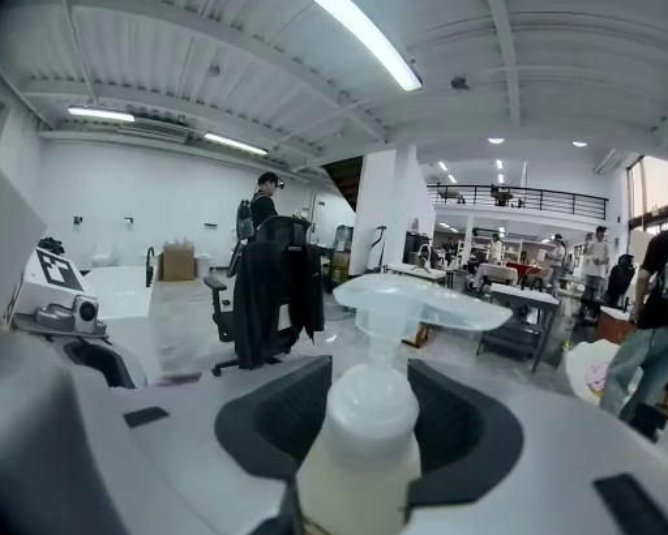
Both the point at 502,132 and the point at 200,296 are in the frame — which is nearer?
the point at 502,132

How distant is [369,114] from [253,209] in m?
2.227

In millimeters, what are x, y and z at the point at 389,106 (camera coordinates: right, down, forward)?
(685, -2240, 2181)

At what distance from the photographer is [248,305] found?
997 mm

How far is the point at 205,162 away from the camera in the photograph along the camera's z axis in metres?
3.994

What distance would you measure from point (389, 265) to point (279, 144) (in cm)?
310.8

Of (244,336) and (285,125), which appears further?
(285,125)

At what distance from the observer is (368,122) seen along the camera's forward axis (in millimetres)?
2522

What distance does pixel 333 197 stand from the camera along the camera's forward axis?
6.032 meters

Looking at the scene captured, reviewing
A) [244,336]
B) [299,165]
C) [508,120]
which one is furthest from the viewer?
[299,165]

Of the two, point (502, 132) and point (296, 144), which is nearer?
point (502, 132)

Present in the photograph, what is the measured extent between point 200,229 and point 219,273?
1.157 metres

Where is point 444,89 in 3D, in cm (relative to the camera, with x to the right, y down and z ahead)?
(118.2, -208.4, 155.9)

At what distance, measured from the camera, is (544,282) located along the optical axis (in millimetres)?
1674

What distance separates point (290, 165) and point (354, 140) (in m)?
2.274

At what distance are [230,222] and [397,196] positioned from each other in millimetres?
4112

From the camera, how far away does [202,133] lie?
3.350 m

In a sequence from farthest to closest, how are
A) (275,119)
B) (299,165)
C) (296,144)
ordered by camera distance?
(299,165)
(296,144)
(275,119)

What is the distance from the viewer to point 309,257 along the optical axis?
119.1 cm

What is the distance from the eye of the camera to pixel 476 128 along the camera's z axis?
1.811 metres

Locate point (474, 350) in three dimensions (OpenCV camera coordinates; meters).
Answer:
(1.587, 0.984, 1.821)

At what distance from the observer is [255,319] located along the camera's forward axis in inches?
40.28

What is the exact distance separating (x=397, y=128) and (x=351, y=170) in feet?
5.279
